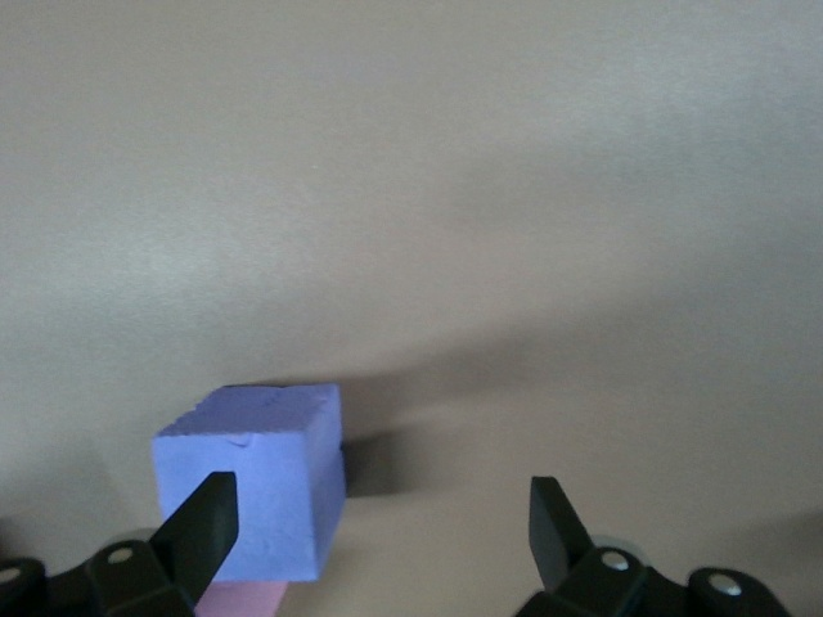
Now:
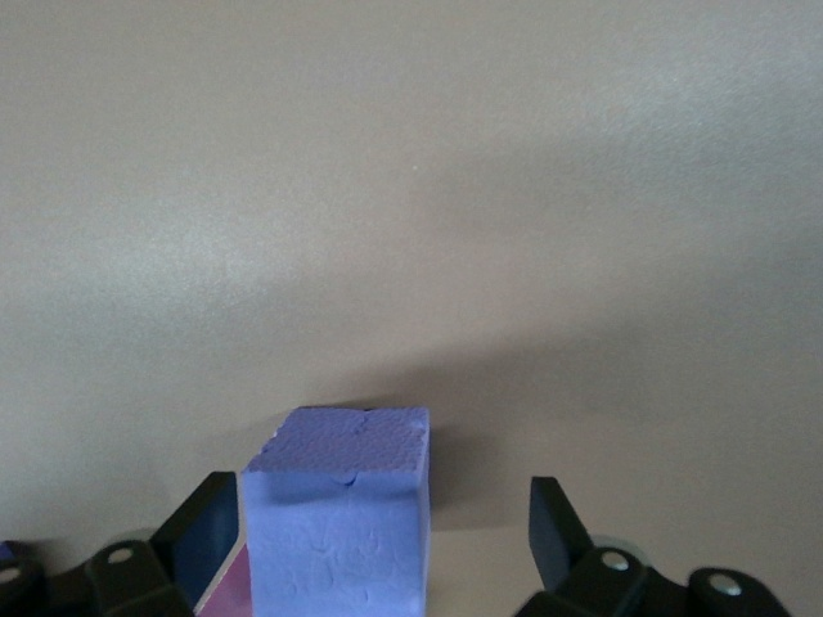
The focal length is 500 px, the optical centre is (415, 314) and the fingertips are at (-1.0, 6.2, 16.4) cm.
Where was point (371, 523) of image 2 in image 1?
[267, 479]
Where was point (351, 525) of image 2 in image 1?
[249, 481]
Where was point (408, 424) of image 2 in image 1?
[313, 397]
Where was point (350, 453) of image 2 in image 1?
[252, 420]
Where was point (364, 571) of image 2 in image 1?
[263, 523]
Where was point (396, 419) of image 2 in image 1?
[305, 393]
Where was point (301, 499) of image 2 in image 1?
[204, 459]
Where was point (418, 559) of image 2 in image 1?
[311, 511]
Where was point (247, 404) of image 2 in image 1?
[180, 386]
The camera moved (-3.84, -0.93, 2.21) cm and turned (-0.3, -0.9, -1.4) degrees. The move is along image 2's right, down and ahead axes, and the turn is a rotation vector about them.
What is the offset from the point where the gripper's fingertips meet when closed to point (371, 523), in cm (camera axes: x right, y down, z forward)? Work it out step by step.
In image 1: (267, 479)
Lens distortion: small
Without the rotation = (267, 479) rotated by (0.3, 0.9, 1.4) degrees = (272, 472)
Parallax in x = 272 - 371 = -99 px
Pixels from centre = 272 - 415 = -143 px
Depth = (focal length * move right - pixels from centre * move ahead) / parallax = (500 * (-3.84) - (-143) * 2.21) / (-99) = (-1920 - (-316.03)) / (-99) = -1603.97 / (-99) = 16.2 cm
Right of the camera = (x - centre x) * depth / focal length = (371 - 415) * 16.2 / 500 = -1.4 cm
Down from the camera = (y - centre y) * depth / focal length = (523 - 314) * 16.2 / 500 = 6.8 cm
Offset = (right, down, depth) - fingertips = (-1.4, 6.8, 16.2) - (-1.0, 6.2, 16.4) = (-0.4, 0.6, -0.2) cm
Is that point where the fingertips would close? yes
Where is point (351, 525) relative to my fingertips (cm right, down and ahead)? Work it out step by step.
In image 1: (249, 481)
Lens distortion: small
Without the rotation = (249, 481) rotated by (0.3, 0.9, 1.4) degrees = (254, 473)
Parallax in x = 254 - 351 = -97 px
Pixels from centre = 254 - 415 = -161 px
Depth = (focal length * move right - pixels from centre * move ahead) / parallax = (500 * (-3.84) - (-161) * 2.21) / (-97) = (-1920 - (-355.81)) / (-97) = -1564.19 / (-97) = 16.1 cm
Right of the camera = (x - centre x) * depth / focal length = (351 - 415) * 16.1 / 500 = -2.1 cm
Down from the camera = (y - centre y) * depth / focal length = (525 - 314) * 16.1 / 500 = 6.8 cm
Offset = (right, down, depth) - fingertips = (-2.1, 6.8, 16.1) - (-1.0, 6.2, 16.4) = (-1.1, 0.6, -0.3) cm
Is that point where the fingertips would close? yes
